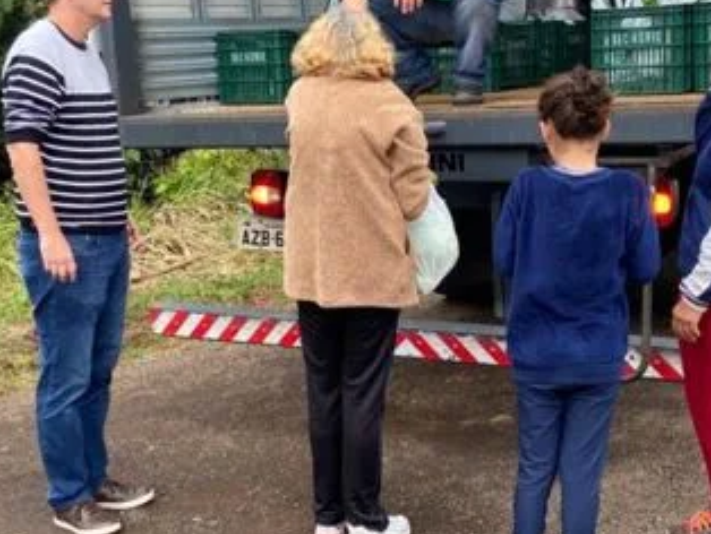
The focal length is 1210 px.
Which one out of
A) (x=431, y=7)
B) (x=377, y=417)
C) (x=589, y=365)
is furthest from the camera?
(x=431, y=7)

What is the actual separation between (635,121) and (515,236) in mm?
887

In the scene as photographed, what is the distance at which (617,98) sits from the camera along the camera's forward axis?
3997mm

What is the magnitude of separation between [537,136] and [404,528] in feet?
4.14

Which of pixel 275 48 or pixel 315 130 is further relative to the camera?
pixel 275 48

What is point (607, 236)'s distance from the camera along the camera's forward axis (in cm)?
288

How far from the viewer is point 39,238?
3.48 m

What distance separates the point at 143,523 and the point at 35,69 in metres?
1.44

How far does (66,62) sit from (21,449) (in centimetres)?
175

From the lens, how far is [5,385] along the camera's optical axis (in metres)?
5.47

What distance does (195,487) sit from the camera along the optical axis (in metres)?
4.11

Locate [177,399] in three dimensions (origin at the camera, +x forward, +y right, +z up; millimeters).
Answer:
(5159, -754, -563)

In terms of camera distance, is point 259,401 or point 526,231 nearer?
point 526,231

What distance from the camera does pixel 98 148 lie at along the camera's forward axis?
3.57m

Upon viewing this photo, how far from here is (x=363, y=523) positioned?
11.5ft

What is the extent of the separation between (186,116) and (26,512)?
60.4 inches

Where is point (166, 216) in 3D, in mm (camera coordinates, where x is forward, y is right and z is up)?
(8555, -1328, 358)

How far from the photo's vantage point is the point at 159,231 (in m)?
8.23

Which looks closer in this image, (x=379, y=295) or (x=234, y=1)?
(x=379, y=295)

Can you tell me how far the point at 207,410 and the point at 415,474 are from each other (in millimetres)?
1186

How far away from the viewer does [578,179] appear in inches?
113

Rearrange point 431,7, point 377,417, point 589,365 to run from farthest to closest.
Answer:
1. point 431,7
2. point 377,417
3. point 589,365

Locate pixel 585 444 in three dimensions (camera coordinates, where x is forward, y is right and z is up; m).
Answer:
(2.99, 0.57, -0.44)
